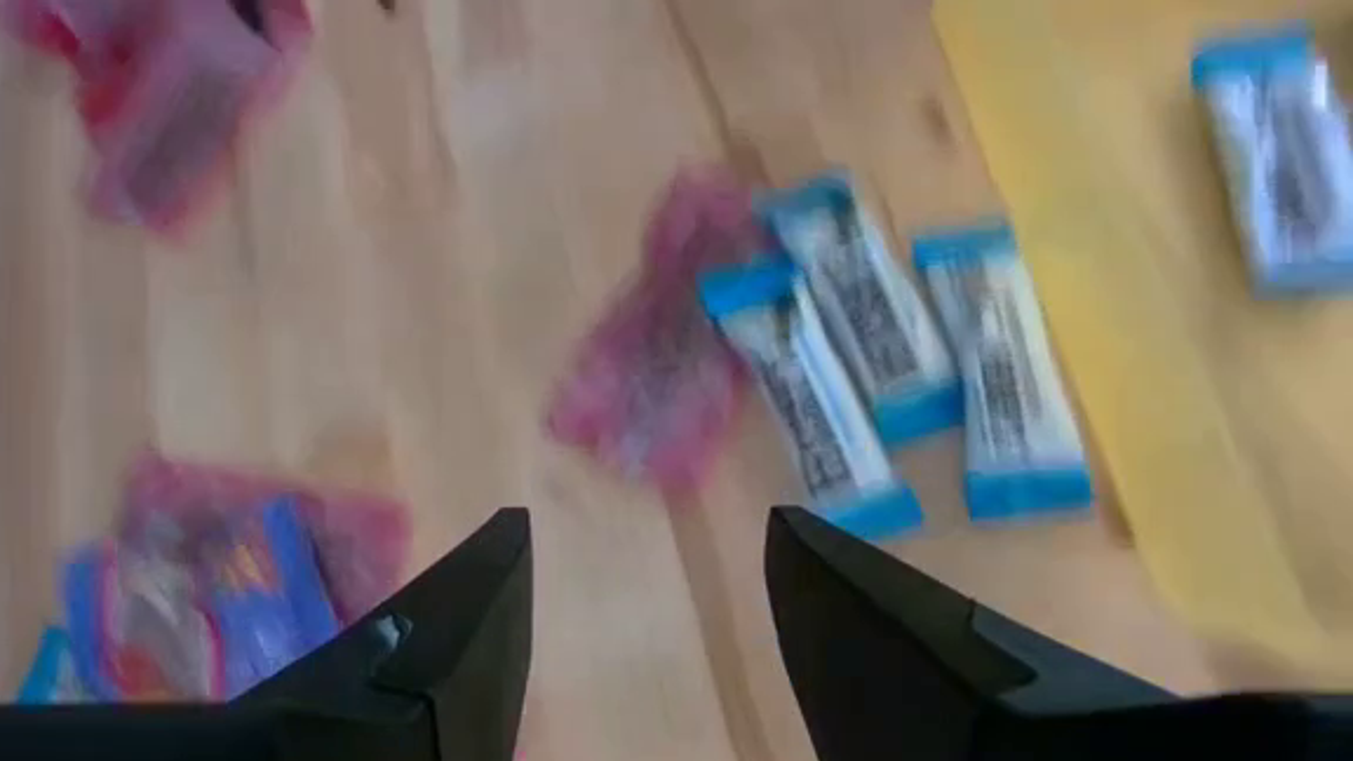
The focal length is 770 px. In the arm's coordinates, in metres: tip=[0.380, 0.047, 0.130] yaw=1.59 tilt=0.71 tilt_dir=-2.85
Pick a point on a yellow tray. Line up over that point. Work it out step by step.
Yellow tray: pixel (1208, 367)
Where the gripper would land: (731, 616)
Error right in the picture ~ 0.145 m
Error up in the picture ~ 0.070 m
Picture right, in the arm's axes = (cos(yaw), sin(yaw)) = (cos(1.59), sin(1.59)) = (-0.019, 1.000)
Picture up, in the arm's axes = (-sin(yaw), cos(yaw)) = (-1.000, -0.019)
Move = error right * picture right + error up * picture up = 0.145 * (-0.019, 1.000) + 0.070 * (-1.000, -0.019) = (-0.073, 0.144) m
Goal = tip + move = (0.380, 0.047) + (-0.073, 0.144) = (0.307, 0.191) m
Length of the move = sqrt((-0.073)**2 + 0.144**2) = 0.161 m
Lined up before moving (within 0.02 m)? 0.161 >= 0.02, so no
